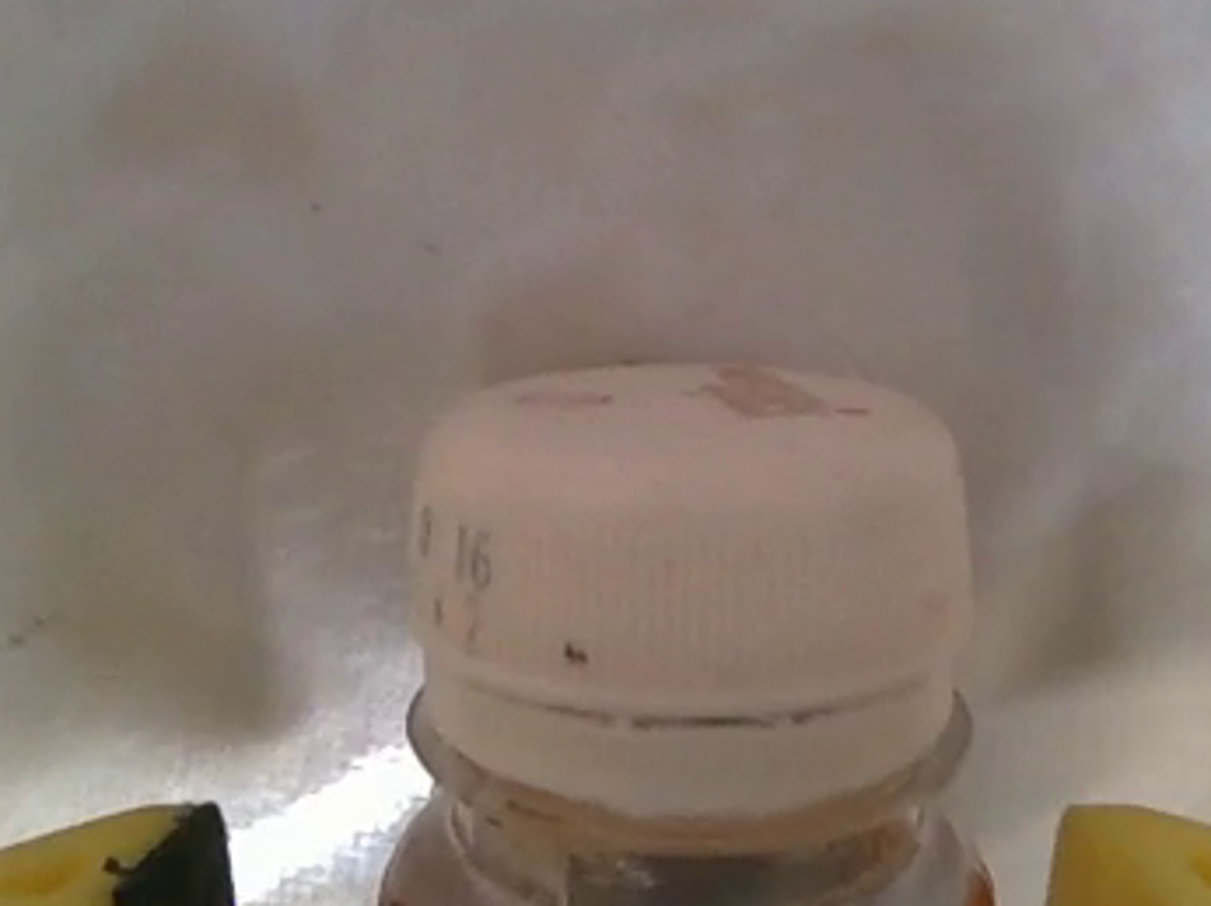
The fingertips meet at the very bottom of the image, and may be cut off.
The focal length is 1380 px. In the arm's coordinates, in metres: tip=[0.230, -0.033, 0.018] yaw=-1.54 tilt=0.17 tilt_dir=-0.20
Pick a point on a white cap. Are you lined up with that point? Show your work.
White cap: pixel (687, 550)
Spot straight below the gripper: (640, 874)
Gap right in the image ≈ 0.002 m
Gap up in the image ≈ 0.029 m
Image right, in the arm's axes = (cos(yaw), sin(yaw)) = (cos(-1.54), sin(-1.54)) = (0.031, -1.000)
Image up, in the arm's axes = (-sin(yaw), cos(yaw)) = (1.000, 0.031)
Move = gap right × image right + gap up × image up = 0.002 × (0.031, -1.000) + 0.029 × (1.000, 0.031) = (0.029, -0.001) m
Target = tip + move = (0.230, -0.033) + (0.029, -0.001) = (0.259, -0.034) m
Length of the move = √(0.029² + (-0.001)²) = 0.029 m
Lined up (within 0.02 m)? 0.029 ≥ 0.02, so no
